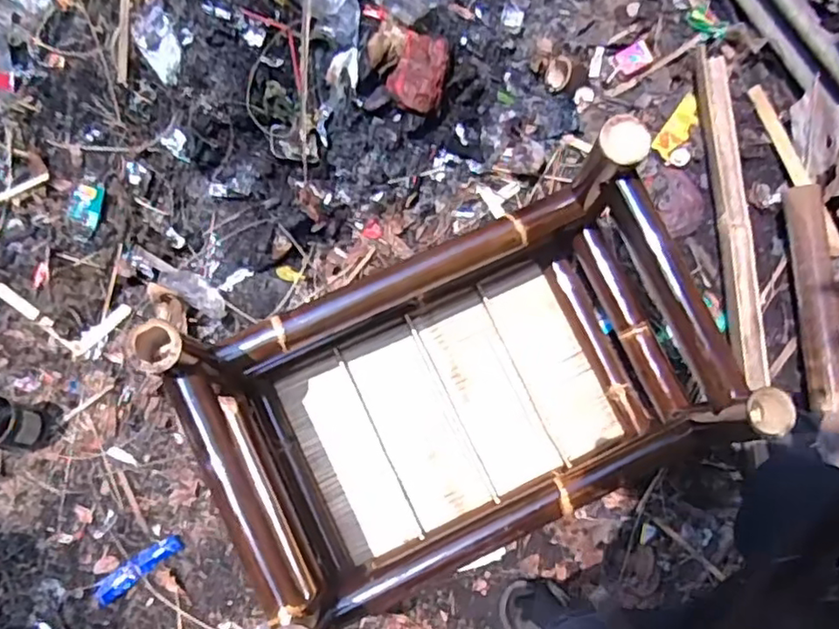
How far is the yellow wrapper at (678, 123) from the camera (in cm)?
146.8
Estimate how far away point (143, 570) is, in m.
1.30
